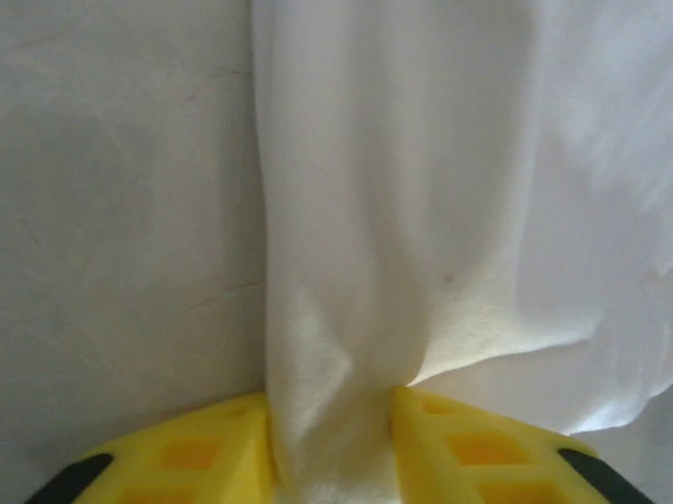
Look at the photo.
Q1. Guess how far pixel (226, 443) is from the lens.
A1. around 2.7 in

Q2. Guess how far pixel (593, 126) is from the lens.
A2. around 5.5 in

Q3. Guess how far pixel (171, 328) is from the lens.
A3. around 3.0 in

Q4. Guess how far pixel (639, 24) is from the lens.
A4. around 5.7 in

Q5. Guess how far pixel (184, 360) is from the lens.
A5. around 3.1 in

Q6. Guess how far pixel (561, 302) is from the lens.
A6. around 5.7 in

